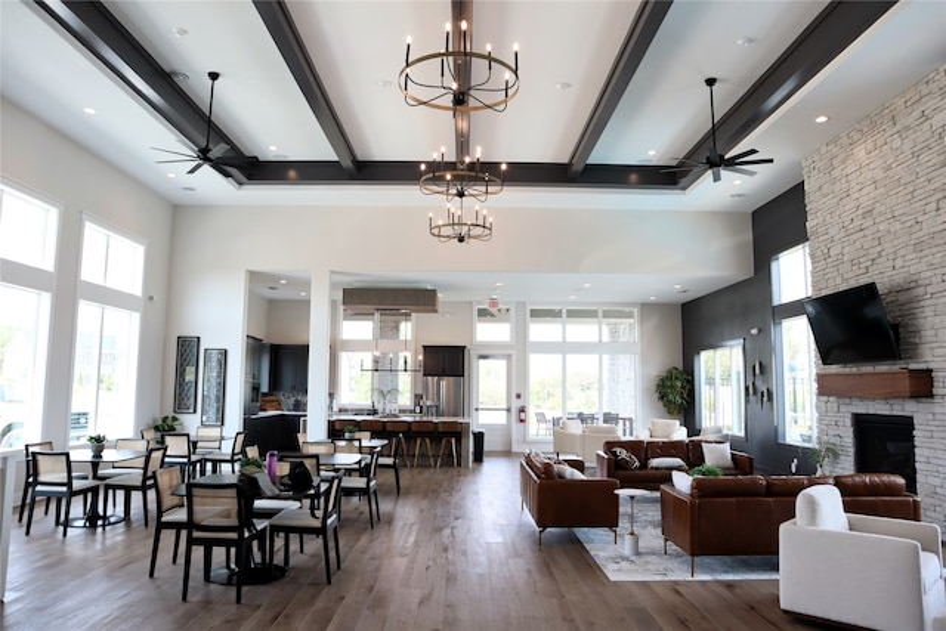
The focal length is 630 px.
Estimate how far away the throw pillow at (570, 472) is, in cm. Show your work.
Edges: (555, 464), (584, 479)
Actual size ≈ 34.6 cm
Size in pixels = √((584 − 555)² + (479 − 464)²) = 33 px
Distance = focal length × actual size / size in pixels = 630 × 34.6 / 33 = 660.5 cm
